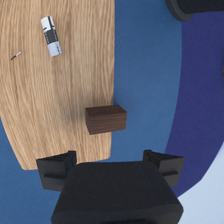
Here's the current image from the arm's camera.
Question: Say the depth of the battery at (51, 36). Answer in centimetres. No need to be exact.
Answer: 15 cm

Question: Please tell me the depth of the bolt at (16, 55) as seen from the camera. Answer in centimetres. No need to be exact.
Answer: 15 cm

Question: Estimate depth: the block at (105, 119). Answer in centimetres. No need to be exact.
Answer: 22 cm

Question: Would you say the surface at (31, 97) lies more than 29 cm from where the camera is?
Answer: no

